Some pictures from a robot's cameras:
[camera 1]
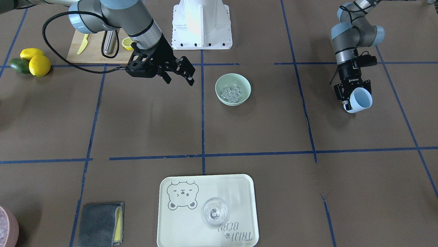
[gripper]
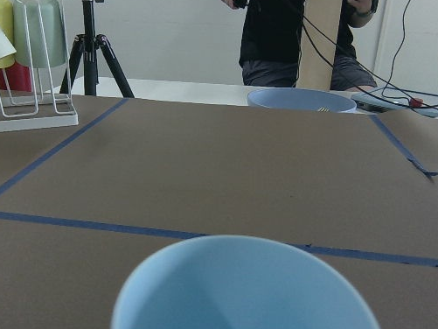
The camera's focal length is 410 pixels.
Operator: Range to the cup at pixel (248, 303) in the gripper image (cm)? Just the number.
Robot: 17.6
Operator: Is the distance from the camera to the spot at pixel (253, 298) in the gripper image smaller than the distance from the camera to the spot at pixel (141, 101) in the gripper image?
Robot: yes
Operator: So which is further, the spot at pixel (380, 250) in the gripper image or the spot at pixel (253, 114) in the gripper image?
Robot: spot at pixel (253, 114) in the gripper image
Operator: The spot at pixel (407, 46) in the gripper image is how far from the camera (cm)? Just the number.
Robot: 241.1
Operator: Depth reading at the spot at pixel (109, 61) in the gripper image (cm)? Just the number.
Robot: 85.7
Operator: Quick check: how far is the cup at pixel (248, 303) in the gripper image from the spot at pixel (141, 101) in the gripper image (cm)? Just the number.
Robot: 53.8
